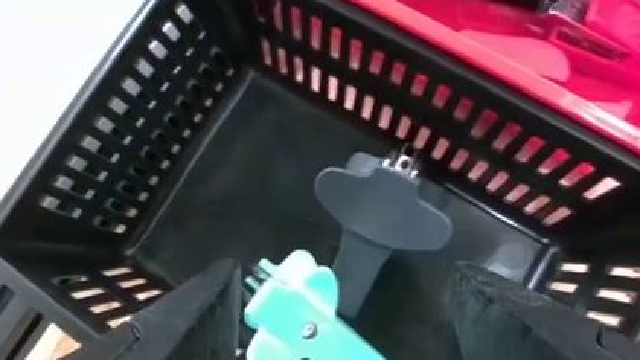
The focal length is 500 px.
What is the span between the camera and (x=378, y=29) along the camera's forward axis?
0.13m

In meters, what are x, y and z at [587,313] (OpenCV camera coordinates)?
(0.070, 0.035, 0.130)

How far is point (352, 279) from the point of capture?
0.14 meters

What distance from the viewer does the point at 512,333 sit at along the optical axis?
0.08 m

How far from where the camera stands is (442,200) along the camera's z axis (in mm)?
163

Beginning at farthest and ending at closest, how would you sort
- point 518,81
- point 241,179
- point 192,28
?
1. point 241,179
2. point 192,28
3. point 518,81

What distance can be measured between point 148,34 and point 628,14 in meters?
0.15

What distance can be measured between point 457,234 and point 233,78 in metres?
0.09

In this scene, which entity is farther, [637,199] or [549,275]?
[549,275]

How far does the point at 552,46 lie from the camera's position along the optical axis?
0.16 metres

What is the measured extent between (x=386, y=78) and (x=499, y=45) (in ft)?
0.14

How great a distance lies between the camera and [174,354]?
6.5 centimetres

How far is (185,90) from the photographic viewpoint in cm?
16.0

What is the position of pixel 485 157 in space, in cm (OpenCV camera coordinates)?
(4.9, -0.6, 14.9)

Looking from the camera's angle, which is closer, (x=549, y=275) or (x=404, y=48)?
(x=404, y=48)

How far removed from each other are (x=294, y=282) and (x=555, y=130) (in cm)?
7.5

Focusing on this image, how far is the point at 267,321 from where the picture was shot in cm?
12.3

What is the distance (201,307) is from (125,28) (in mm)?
89

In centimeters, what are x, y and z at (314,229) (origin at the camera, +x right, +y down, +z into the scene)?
(-0.2, 1.7, 16.5)

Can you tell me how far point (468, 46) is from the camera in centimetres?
12.5

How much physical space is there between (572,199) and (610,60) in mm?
53

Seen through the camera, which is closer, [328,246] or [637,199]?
[637,199]

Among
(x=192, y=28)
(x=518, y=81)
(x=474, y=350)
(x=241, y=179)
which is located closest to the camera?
(x=474, y=350)
